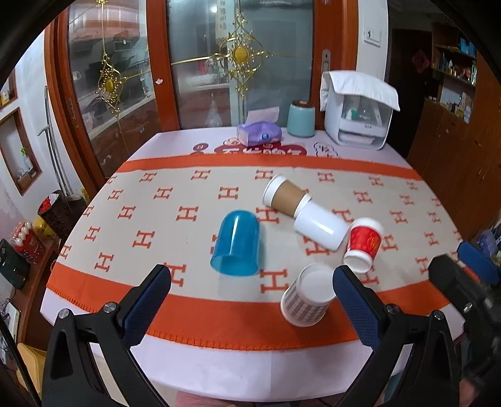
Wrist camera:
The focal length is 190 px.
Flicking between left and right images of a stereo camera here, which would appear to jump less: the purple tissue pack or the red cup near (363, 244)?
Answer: the purple tissue pack
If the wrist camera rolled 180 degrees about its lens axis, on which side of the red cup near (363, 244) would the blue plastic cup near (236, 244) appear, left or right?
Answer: right
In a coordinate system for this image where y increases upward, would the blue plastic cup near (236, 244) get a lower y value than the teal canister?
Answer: yes
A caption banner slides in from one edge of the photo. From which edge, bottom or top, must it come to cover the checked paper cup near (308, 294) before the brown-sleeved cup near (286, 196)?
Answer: bottom
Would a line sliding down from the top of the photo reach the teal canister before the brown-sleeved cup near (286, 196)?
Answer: yes
